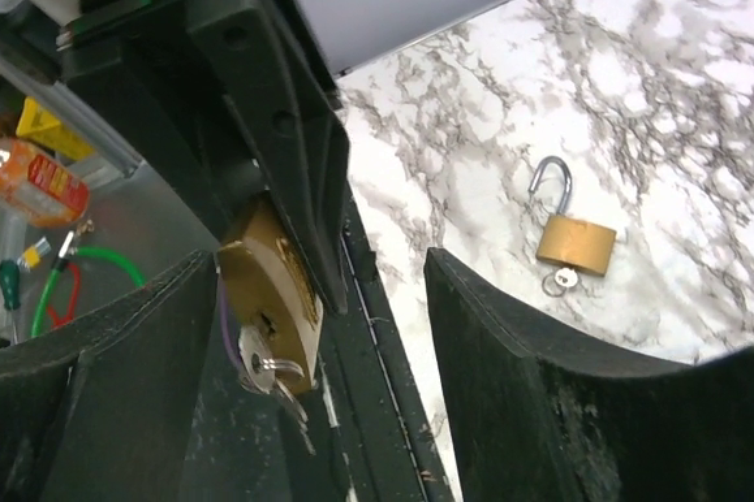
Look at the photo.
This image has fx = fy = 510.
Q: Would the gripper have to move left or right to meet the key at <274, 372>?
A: Left
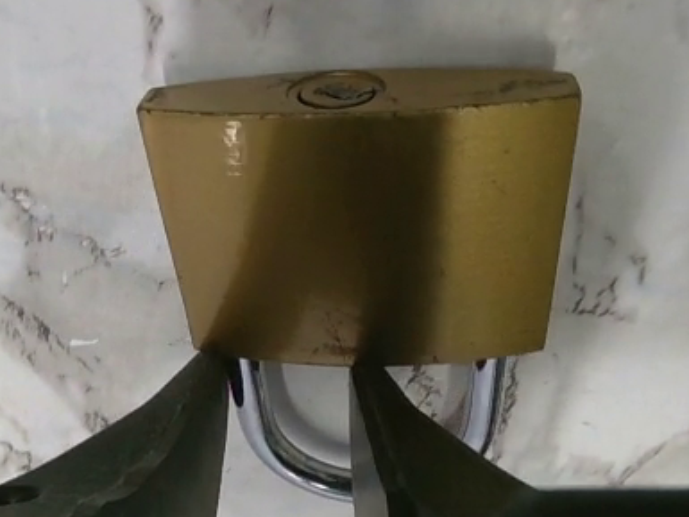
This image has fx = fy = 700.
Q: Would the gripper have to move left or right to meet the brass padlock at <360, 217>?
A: Right
